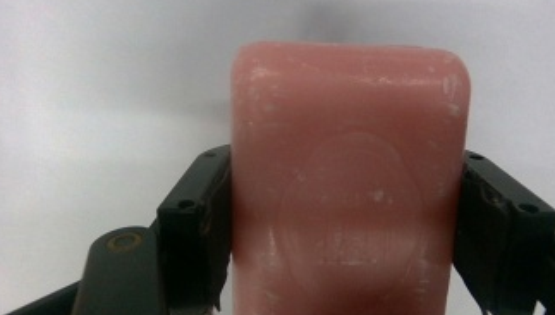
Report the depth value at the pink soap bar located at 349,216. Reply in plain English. 7.6 cm.
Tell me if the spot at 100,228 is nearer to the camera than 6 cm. no
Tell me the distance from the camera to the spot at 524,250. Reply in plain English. It's roughly 6.6 cm from the lens.
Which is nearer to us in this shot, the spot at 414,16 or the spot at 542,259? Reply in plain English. The spot at 542,259 is in front.
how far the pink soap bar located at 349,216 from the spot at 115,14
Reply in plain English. roughly 10.6 cm
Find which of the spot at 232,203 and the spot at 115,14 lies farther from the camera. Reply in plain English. It would be the spot at 115,14.
